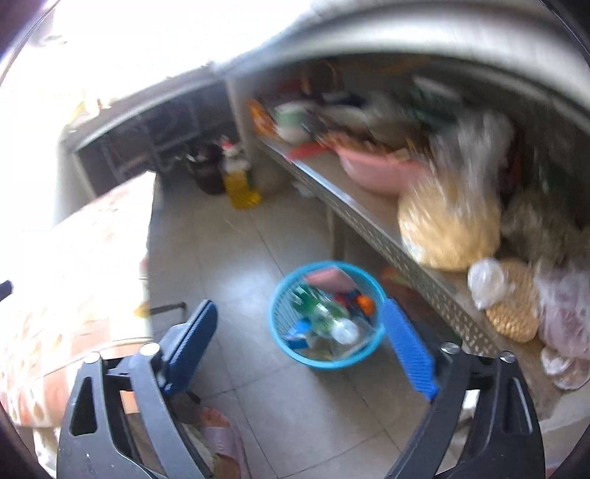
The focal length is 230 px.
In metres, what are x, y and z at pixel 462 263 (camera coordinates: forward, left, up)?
(0.270, -0.230, -0.026)

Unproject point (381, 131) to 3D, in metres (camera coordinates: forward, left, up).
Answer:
(0.413, -0.163, 0.235)

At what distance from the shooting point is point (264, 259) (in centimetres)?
83.6

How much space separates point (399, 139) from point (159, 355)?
18.49 inches

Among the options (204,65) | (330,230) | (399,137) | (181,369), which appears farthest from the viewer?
(204,65)

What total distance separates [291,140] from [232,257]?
19.11 inches

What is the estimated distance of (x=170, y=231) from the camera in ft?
3.42

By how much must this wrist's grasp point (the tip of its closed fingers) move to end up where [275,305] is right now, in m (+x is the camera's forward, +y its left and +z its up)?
(0.332, 0.058, -0.088)

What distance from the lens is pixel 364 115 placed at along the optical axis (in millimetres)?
566

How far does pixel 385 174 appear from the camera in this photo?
37.8cm

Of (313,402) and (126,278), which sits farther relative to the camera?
(313,402)

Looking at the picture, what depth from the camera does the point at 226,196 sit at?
1.20m

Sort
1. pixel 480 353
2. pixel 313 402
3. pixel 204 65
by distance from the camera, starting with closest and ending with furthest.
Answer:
1. pixel 480 353
2. pixel 313 402
3. pixel 204 65

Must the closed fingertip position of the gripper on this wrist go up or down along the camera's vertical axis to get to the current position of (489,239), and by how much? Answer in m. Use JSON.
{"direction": "up", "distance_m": 0.045}

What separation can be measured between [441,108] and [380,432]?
781mm

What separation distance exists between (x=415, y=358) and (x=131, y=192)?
0.59 metres

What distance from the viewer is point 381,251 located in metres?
0.39

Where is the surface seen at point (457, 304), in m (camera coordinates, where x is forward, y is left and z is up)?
(0.250, -0.208, -0.079)

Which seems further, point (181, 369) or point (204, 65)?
point (204, 65)

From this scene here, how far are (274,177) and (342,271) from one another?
29.68 inches

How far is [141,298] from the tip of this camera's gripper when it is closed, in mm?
199

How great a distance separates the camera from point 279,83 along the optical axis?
2.636 ft

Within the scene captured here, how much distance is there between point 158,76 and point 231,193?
1.03 meters

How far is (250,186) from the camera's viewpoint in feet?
3.44

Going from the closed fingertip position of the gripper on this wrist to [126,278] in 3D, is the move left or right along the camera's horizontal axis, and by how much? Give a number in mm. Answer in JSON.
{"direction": "left", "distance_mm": 223}

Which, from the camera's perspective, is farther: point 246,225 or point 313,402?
point 246,225

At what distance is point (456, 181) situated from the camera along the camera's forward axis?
264 mm
